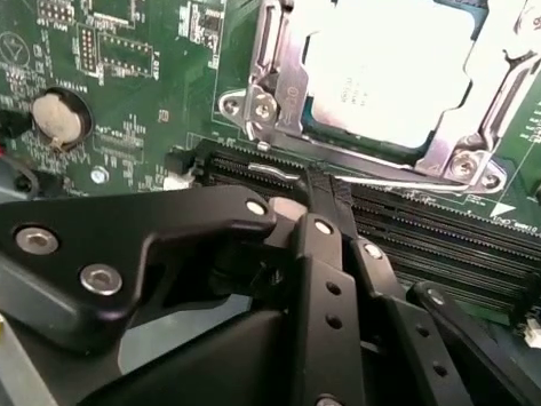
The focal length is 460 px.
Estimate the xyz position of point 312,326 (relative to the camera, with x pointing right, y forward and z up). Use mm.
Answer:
(7, 77, -21)

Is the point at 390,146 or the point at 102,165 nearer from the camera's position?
the point at 390,146

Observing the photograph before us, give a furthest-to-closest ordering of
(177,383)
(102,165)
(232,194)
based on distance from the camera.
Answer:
(102,165) → (232,194) → (177,383)

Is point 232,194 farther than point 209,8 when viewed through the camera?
No

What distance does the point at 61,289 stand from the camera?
0.220 feet

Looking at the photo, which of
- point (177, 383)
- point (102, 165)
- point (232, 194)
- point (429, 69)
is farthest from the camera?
point (102, 165)

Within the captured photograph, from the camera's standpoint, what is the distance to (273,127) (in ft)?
0.518

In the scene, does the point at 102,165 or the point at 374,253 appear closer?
the point at 374,253

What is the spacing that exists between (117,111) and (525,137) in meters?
0.145

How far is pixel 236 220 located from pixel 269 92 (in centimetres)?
6.4

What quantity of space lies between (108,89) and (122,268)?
11.6 centimetres

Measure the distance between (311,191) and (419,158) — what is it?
41 millimetres

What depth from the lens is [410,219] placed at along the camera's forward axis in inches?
6.66

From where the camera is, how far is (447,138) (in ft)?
0.472

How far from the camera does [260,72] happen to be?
0.148 metres

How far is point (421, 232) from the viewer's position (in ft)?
0.560

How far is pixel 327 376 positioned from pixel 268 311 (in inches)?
0.90

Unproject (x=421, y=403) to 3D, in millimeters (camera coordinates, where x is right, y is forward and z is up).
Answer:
(25, 72, -33)

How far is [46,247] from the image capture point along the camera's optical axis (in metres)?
0.073

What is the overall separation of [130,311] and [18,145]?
6.24 inches

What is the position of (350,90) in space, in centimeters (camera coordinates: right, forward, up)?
(2.5, 14.2, 3.5)

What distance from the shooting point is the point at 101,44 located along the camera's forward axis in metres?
0.163

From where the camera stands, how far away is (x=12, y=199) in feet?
0.659
